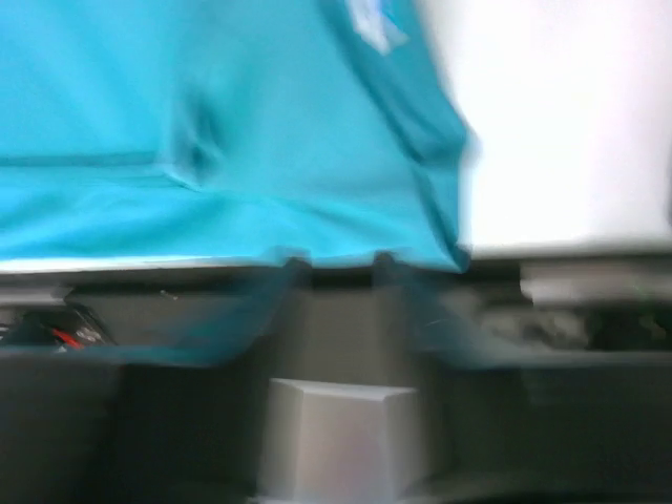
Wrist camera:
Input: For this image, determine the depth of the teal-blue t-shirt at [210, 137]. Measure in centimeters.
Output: 24.2 centimeters
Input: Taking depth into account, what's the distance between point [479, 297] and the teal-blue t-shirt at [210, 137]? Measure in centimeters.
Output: 19.2 centimeters
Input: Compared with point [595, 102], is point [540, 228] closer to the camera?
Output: No
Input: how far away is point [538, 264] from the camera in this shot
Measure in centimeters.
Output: 24.0 centimeters
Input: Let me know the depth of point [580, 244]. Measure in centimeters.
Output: 22.8 centimeters
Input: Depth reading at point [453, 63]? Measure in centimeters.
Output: 20.7 centimeters
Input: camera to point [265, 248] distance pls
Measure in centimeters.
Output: 26.3 centimeters
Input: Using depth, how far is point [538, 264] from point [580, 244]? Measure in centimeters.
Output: 2.5 centimeters
